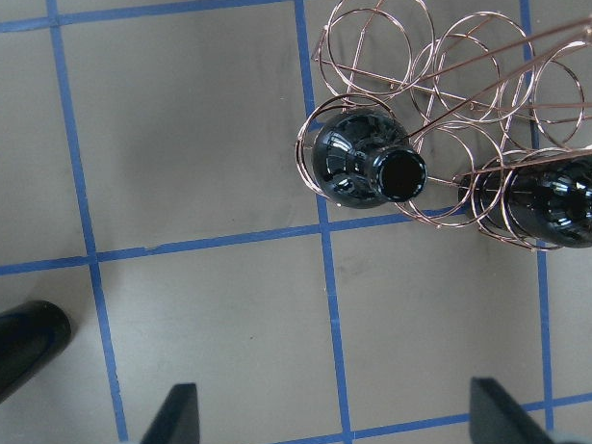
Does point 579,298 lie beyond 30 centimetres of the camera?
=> Yes.
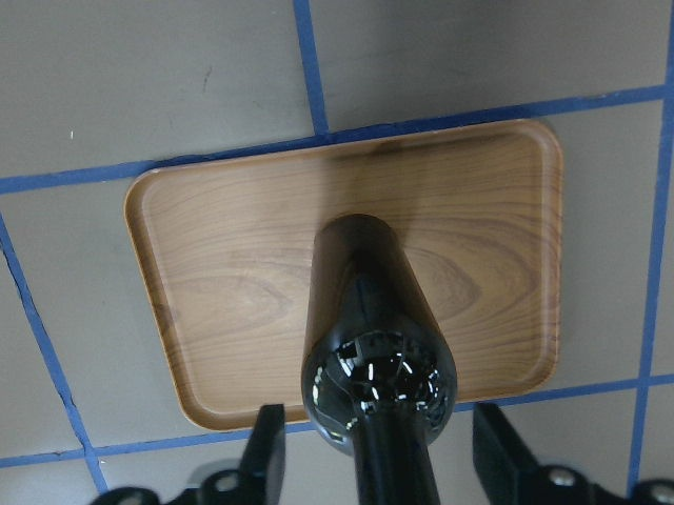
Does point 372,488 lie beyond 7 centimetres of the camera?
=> Yes.
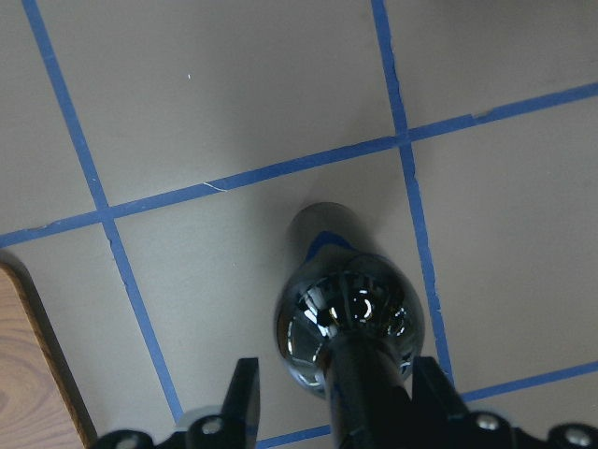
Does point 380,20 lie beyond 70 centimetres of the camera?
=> No.
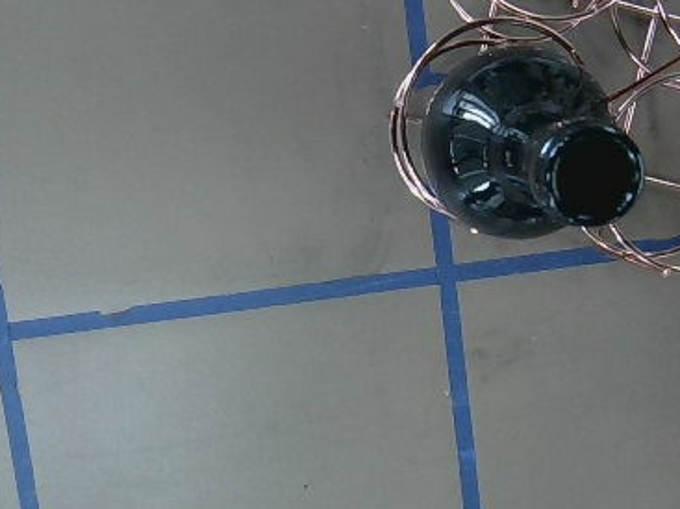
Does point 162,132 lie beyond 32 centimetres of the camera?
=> Yes.
